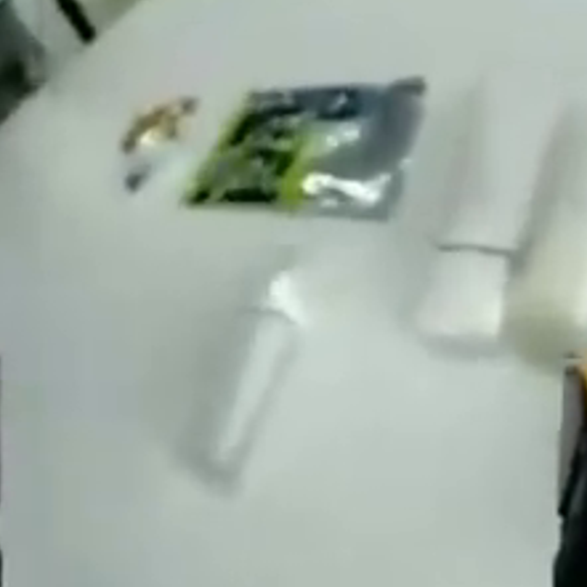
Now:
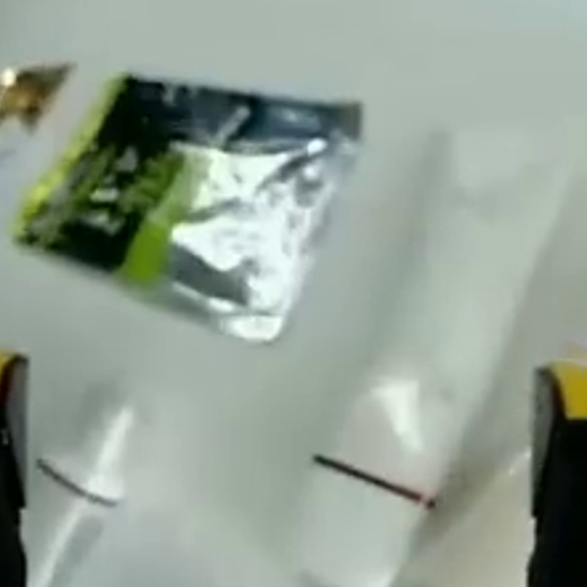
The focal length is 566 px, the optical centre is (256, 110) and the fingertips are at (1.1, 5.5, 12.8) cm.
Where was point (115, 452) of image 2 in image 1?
[296, 294]
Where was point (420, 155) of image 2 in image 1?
[467, 96]
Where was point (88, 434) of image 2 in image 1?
[277, 283]
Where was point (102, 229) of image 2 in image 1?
[255, 183]
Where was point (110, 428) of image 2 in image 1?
[291, 279]
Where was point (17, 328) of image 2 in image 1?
[201, 254]
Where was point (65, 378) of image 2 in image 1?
[246, 272]
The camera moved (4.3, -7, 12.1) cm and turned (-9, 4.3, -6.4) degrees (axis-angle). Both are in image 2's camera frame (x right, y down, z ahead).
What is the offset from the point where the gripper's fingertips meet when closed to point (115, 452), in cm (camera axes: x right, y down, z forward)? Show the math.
Same point in image 1: (296, 294)
Lens distortion: too large to triangulate
Depth by eye ~ 17.0 cm
Right of the camera ~ -5.0 cm
Down from the camera ~ 12.2 cm
From the fingertips = (right, down, depth) - fingertips = (-5.0, 12.2, 17.0) - (1.1, 5.5, 12.8) = (-6.1, 6.7, 4.2) cm
If I closed now, would that point be between the fingertips? no
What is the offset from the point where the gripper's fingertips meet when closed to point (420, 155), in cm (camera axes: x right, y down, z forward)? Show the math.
Same point in image 1: (467, 96)
Lens distortion: small
Corrected for the turn = (467, 96) rotated by (9, -4.3, 6.4) degrees = (427, 29)
Parallax in y = 29 - 155 = -126 px
Pixels from centre = 29 - 110 = -81 px
Depth = (focal length * move down - pixels from centre * move ahead) / parallax = (566 * (-7) - (-81) * 12.1) / (-126) = (-3962 - (-980.1)) / (-126) = -2981.9 / (-126) = 23.7 cm
Right of the camera ~ 7.1 cm
Down from the camera ~ 2.0 cm
From the fingertips = (right, down, depth) - fingertips = (7.1, 2.0, 23.7) - (1.1, 5.5, 12.8) = (6.0, -3.5, 10.9) cm
If I closed now, would that point be between the fingertips? no
